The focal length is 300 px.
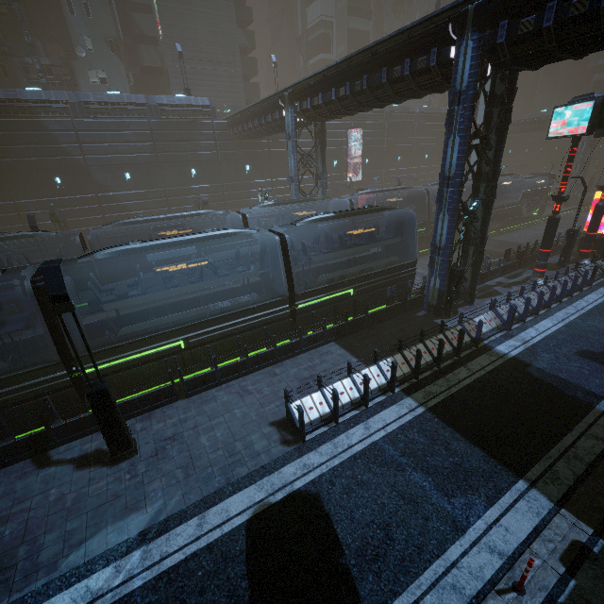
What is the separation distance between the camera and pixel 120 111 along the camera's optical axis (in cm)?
2723

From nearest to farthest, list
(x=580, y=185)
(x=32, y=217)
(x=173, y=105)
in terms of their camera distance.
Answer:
(x=32, y=217), (x=173, y=105), (x=580, y=185)

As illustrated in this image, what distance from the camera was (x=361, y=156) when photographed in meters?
40.8

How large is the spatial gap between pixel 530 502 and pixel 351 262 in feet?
40.5

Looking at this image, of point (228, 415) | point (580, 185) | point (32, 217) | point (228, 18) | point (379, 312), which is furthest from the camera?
point (580, 185)

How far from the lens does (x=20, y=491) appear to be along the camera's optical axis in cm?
793

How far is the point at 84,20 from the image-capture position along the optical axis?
32.5 metres

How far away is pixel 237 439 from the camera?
356 inches

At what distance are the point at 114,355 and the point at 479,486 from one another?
11.6 m

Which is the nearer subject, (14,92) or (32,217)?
(32,217)

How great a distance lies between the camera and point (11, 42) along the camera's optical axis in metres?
31.5

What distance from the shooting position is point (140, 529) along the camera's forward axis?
6902 millimetres

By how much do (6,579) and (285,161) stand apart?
3782 cm

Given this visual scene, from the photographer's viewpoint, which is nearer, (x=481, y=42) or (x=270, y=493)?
(x=270, y=493)

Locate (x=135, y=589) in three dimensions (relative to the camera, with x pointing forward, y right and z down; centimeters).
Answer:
(592, -326, 563)

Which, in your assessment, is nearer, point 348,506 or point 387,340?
point 348,506

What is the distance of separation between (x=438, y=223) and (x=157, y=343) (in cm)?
1288

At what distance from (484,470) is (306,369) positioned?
6377mm

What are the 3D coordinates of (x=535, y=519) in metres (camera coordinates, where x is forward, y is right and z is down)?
(6.65, 5.15, 4.79)

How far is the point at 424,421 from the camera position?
926 cm

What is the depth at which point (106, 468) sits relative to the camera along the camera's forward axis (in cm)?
840

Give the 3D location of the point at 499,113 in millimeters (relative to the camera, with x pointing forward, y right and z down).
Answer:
(12797, 8378, -7978)

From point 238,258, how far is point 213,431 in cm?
726
